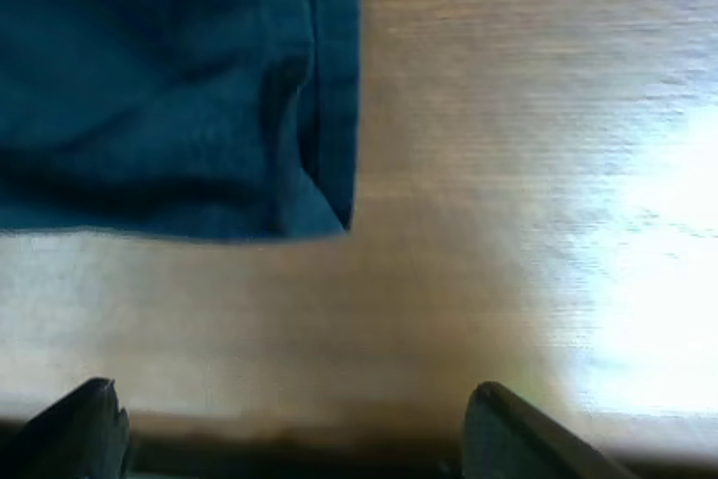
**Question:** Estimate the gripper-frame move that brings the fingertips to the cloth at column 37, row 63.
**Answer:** You'd move 3.2 in to the left, 1.4 in up and 4.3 in forward.

